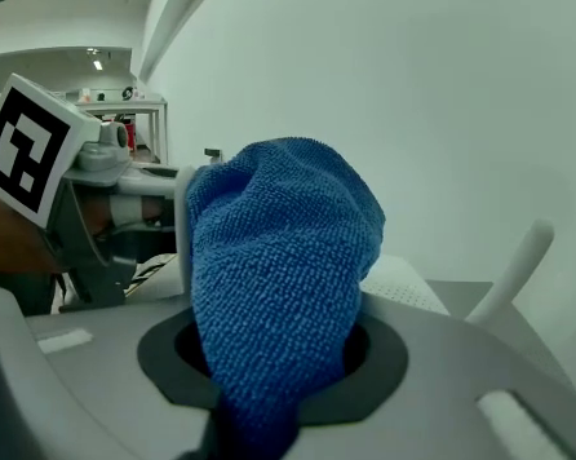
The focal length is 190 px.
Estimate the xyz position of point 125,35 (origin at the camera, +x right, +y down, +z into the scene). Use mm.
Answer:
(-3226, -3581, 1881)

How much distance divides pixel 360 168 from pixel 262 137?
351mm

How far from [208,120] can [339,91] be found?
0.76 m

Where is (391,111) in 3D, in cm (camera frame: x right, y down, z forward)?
(20.2, -21.5, 30.0)

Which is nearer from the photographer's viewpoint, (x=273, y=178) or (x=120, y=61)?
(x=273, y=178)

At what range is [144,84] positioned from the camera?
251.8 centimetres

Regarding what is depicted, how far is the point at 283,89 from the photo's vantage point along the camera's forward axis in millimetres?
461

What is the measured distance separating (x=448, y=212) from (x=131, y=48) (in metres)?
5.33

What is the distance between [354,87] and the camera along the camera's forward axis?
1.081 ft

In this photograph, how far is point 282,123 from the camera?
50.4 cm

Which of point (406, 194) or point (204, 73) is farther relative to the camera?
point (204, 73)

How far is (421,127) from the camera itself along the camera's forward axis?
275 mm

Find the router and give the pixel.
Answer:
(420, 284)

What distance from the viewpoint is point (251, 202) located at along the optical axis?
69mm

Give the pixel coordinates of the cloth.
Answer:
(275, 248)

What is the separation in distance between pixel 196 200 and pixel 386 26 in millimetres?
463

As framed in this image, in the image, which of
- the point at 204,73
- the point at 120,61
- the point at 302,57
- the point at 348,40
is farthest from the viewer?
the point at 120,61

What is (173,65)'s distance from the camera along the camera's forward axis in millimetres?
1157

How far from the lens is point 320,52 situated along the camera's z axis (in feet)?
1.13
